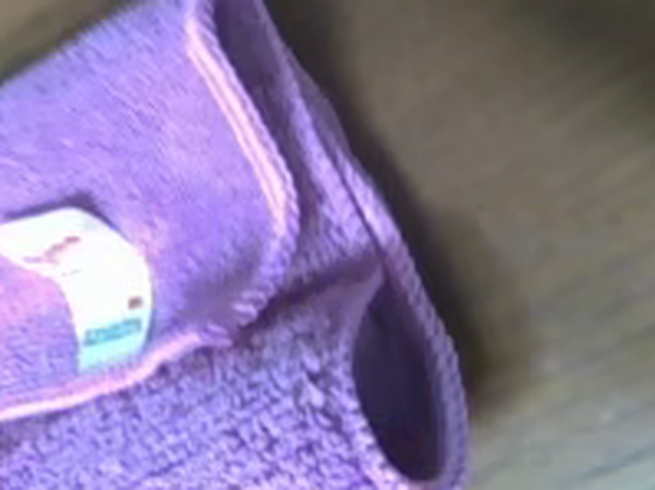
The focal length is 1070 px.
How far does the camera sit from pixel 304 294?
6.91 inches

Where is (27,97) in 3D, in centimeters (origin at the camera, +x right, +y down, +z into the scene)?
(-5.3, -2.6, 18.5)

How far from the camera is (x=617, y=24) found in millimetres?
162

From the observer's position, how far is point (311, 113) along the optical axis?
0.572 feet

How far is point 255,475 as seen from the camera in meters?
0.163

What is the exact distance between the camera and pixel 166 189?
0.181 m

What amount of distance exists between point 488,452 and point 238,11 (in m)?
0.083

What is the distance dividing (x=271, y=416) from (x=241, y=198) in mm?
36

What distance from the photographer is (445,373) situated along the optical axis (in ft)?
0.557

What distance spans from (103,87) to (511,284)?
74 mm

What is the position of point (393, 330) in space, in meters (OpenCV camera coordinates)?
(0.010, 0.013, 0.170)

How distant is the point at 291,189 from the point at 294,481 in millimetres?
45

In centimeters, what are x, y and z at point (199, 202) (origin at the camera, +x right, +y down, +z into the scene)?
(-2.2, -0.7, 17.9)

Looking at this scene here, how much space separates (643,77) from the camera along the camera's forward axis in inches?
6.30

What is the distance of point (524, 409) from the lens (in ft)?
0.571

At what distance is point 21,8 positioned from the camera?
0.229 m
